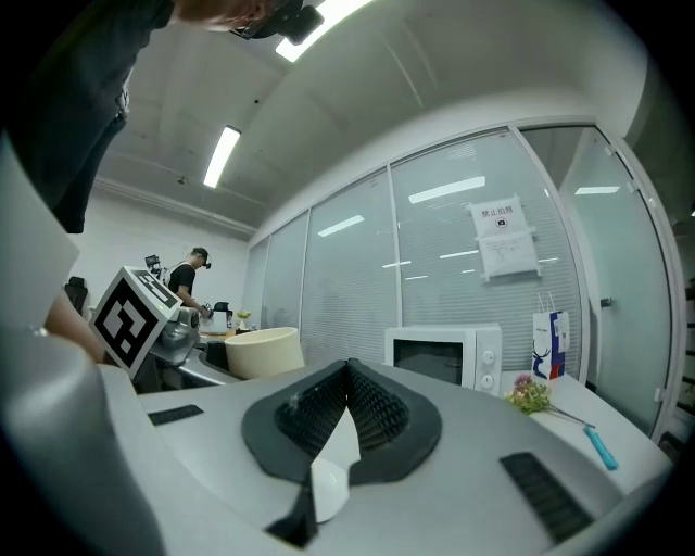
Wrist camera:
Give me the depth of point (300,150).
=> 2.229 m
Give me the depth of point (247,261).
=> 3.389 m
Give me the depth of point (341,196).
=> 1.633 m
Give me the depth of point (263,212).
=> 3.214 m
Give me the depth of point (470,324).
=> 0.759 m
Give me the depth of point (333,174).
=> 1.799 m
